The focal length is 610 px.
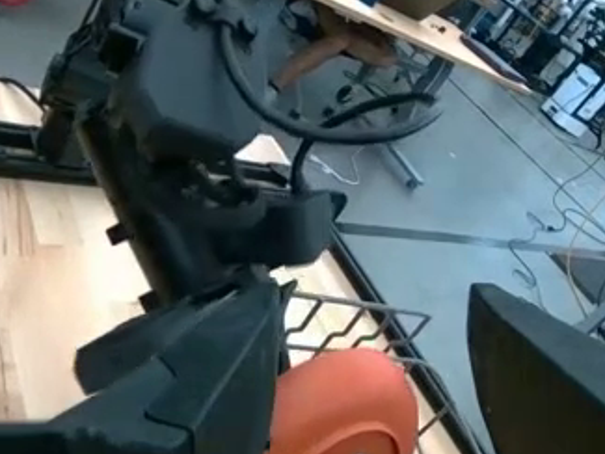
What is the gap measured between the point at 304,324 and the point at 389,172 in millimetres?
2697

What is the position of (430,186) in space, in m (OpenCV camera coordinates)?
(0.747, -0.235, 3.474)

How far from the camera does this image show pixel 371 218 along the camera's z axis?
2831mm

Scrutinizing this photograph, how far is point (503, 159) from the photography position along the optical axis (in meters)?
4.642

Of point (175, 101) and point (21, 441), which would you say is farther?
point (175, 101)

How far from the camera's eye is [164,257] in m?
0.327

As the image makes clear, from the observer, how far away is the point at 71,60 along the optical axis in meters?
0.576

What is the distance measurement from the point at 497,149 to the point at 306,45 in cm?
239.3

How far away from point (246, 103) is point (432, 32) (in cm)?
283.9

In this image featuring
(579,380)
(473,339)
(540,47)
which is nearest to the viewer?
(579,380)

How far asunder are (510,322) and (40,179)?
663 millimetres

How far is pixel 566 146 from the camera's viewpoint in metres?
5.224

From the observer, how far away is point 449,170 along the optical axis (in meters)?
3.853

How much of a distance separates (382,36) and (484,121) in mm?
2501

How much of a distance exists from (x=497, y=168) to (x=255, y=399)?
4.604 m

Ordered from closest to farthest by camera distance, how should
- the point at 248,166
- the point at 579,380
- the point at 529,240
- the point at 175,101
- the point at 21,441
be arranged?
the point at 21,441 → the point at 579,380 → the point at 175,101 → the point at 248,166 → the point at 529,240

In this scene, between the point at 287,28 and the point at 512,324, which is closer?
the point at 512,324

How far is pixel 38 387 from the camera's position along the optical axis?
19.26 inches

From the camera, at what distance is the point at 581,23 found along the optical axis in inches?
202.19

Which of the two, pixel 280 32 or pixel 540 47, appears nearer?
pixel 280 32

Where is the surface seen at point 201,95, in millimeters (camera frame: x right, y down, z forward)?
(-46, -60, 275)

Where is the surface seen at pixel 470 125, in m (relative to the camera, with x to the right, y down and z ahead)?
(1.382, -0.838, 4.895)

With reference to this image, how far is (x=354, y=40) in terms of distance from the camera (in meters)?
2.883
